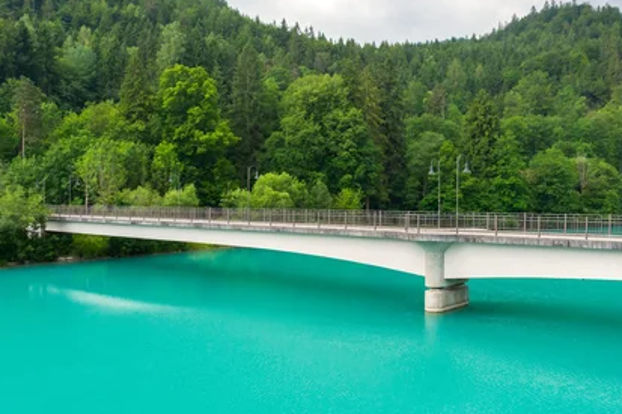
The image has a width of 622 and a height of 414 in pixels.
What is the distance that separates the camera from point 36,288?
40.2 m

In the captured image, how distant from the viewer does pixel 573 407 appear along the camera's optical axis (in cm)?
1789

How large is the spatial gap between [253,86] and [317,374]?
52.2 metres

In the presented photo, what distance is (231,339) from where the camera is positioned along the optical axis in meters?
26.6

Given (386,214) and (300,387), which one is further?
(386,214)

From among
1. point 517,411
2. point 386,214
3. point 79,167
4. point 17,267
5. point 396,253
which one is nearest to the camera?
point 517,411

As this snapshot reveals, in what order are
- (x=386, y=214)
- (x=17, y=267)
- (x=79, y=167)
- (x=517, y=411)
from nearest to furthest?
(x=517, y=411), (x=386, y=214), (x=17, y=267), (x=79, y=167)

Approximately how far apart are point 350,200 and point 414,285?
68.1 ft

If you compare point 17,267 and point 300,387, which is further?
point 17,267

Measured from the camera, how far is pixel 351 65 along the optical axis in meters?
68.5

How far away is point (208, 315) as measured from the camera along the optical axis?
31714 mm

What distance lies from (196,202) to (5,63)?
4255cm

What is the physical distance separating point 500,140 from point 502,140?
514mm

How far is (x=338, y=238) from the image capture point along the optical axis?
3339 centimetres

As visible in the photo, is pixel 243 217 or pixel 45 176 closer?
pixel 243 217

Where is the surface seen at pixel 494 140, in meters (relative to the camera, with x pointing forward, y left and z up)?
(66.21, -19.58, 7.08)

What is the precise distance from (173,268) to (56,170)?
21369 mm

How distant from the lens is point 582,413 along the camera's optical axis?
57.1ft

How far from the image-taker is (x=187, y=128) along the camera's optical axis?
62406 mm

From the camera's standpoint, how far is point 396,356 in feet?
76.6

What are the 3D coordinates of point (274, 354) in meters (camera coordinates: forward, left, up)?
(24.00, 1.37, -5.61)

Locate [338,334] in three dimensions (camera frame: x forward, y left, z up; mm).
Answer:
(26914, -1167, -5490)

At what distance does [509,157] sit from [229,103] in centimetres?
3161
